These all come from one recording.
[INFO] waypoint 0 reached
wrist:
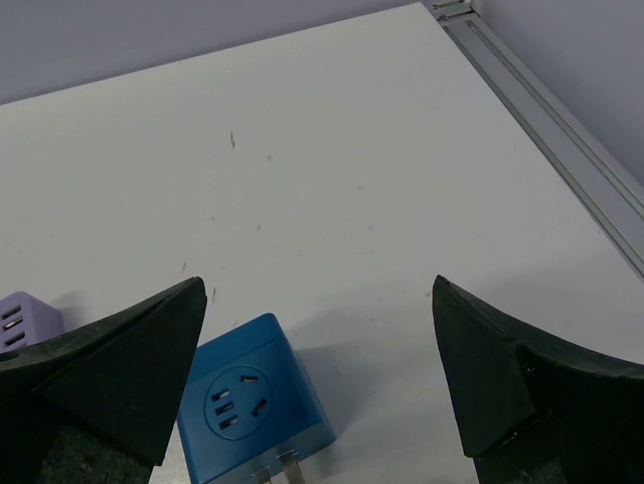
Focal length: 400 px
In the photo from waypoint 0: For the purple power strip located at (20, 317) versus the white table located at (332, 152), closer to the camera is the purple power strip.
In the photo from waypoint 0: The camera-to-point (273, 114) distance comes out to 38 cm.
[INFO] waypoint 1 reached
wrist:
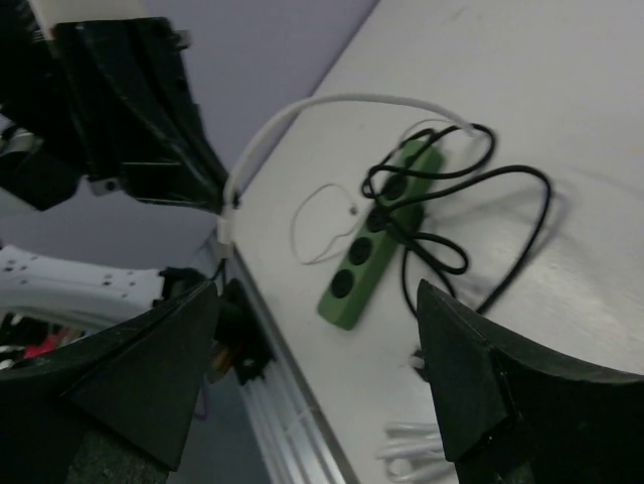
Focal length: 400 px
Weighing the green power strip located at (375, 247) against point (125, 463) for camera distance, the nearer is point (125, 463).
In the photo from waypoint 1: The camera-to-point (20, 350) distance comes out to 127 cm.
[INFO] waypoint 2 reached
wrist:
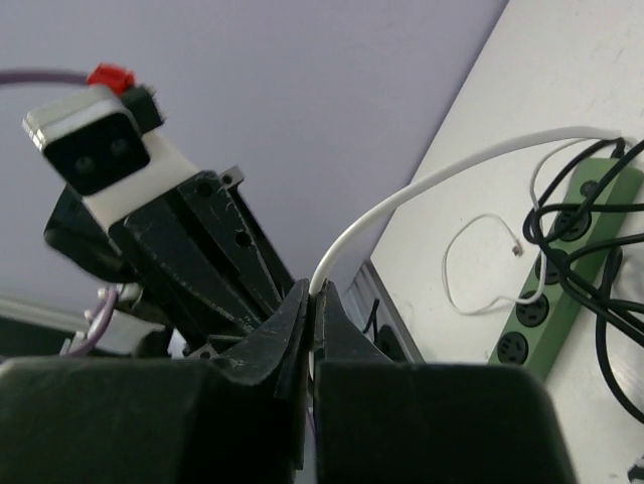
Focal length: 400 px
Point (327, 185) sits 76 cm from the camera.
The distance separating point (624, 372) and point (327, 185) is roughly 55 cm.
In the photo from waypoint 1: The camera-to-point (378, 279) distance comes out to 48 cm.
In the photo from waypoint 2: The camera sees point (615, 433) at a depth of 31 cm.
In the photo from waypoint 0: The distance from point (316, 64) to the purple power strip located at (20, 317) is 35 cm.
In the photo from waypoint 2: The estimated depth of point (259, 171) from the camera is 73 cm.
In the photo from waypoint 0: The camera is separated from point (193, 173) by 35 cm.
